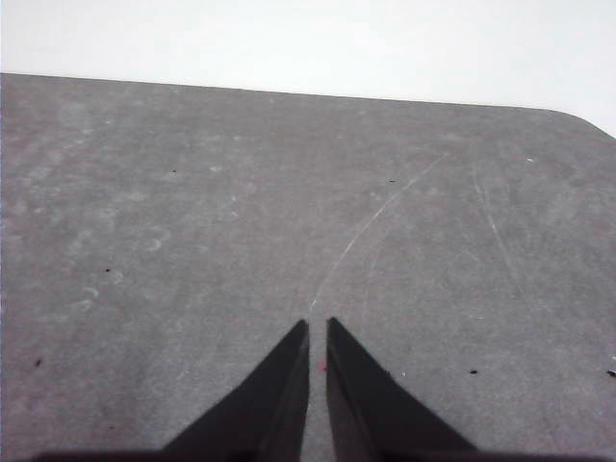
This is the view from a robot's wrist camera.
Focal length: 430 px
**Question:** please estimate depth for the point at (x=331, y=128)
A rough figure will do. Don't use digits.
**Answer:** Five hundred eighty-nine millimetres

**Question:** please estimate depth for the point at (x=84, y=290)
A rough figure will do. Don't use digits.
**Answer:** Two hundred ninety-one millimetres

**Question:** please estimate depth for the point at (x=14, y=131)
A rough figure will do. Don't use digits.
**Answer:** Four hundred eighty millimetres

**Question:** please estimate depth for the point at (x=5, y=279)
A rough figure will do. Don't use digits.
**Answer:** Two hundred ninety-one millimetres

